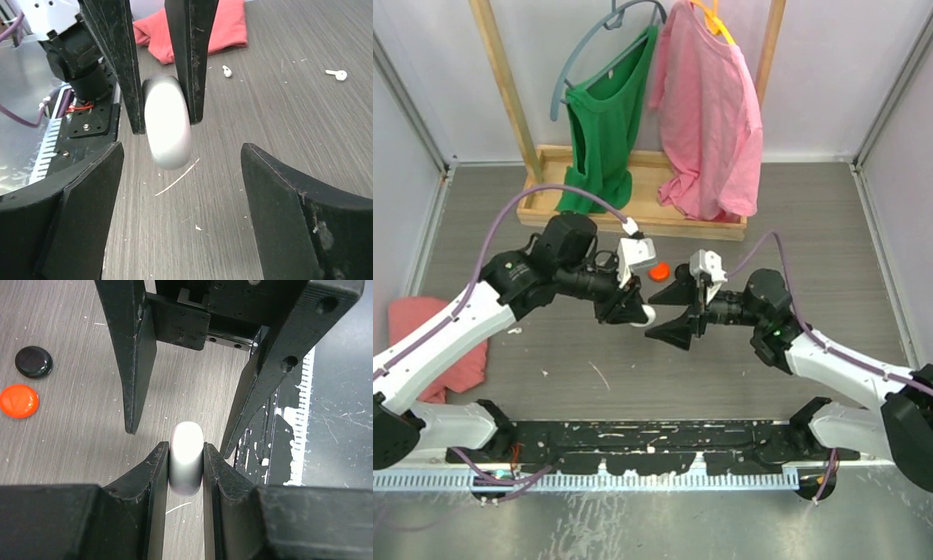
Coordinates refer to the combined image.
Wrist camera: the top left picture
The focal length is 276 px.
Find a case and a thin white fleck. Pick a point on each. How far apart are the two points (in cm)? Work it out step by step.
Case: at (168, 122), depth ≈ 12.1 cm
Thin white fleck: at (176, 181), depth ≈ 37.1 cm
Offset across the image ≈ 8.5 cm
Depth offset = 37.1 - 12.1 = 25.0 cm
Distance = sqrt(offset across the image^2 + depth offset^2) = sqrt(8.5^2 + 25.0^2) = 26.4 cm
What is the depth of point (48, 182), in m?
0.09
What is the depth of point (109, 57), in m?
0.11
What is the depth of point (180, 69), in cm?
13.7
